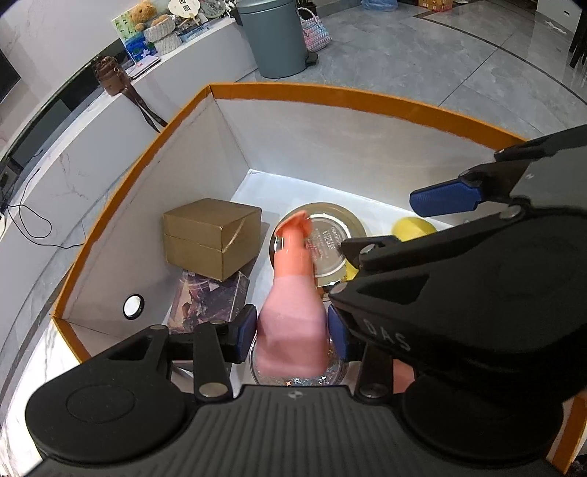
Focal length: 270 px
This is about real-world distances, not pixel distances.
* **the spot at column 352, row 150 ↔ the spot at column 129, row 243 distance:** 182 mm.
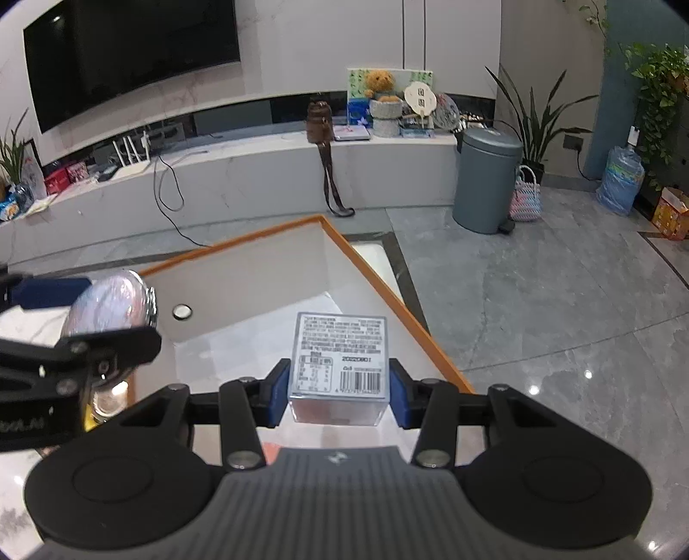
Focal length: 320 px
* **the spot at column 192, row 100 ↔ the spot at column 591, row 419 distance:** 1942 mm.
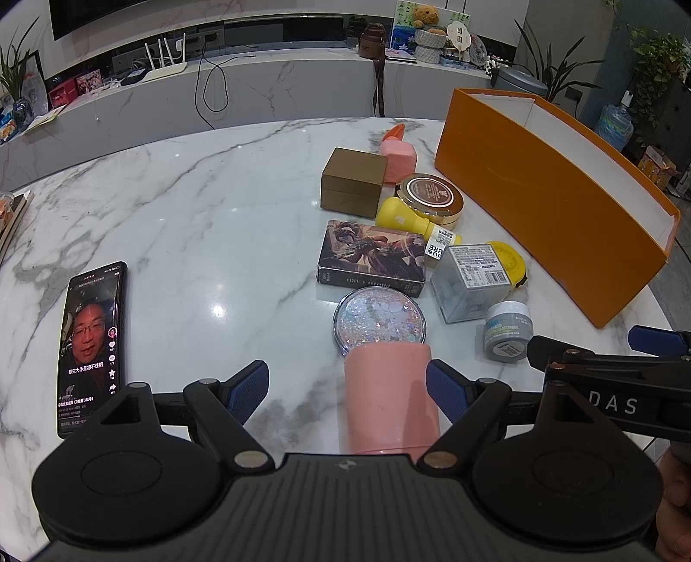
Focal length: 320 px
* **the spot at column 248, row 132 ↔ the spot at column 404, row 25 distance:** 1306 mm.
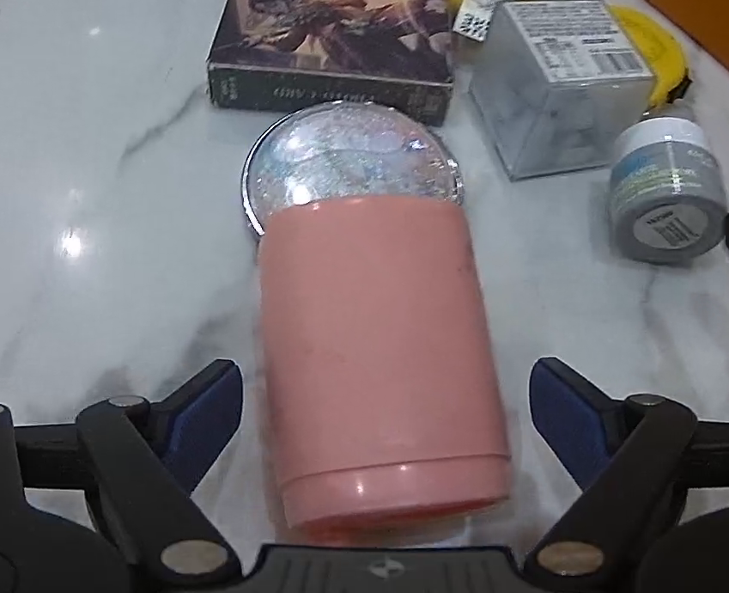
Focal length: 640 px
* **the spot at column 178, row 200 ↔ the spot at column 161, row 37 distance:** 88 mm.
